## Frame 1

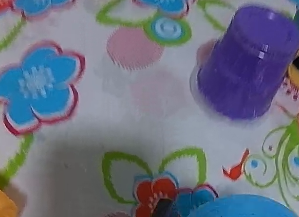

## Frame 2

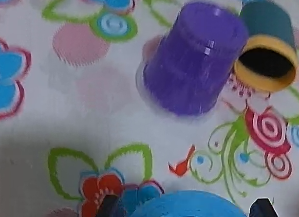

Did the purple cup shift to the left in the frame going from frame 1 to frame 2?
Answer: Yes
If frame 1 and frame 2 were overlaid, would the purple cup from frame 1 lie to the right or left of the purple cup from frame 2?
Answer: Right
